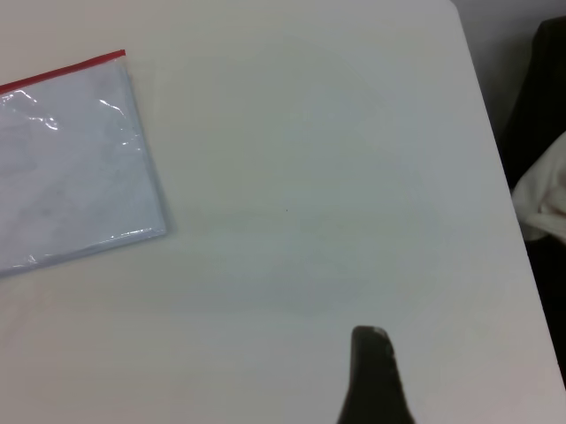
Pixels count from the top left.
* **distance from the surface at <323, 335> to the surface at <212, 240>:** 5.4 inches.
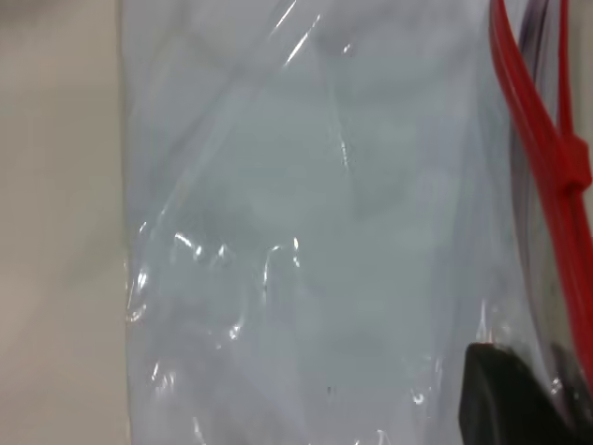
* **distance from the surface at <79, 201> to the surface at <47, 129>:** 2.4 inches.
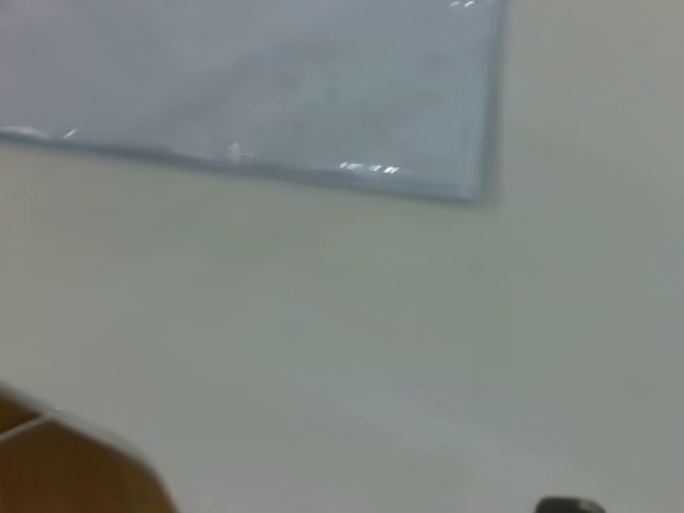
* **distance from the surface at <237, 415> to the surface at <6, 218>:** 5.8 inches.
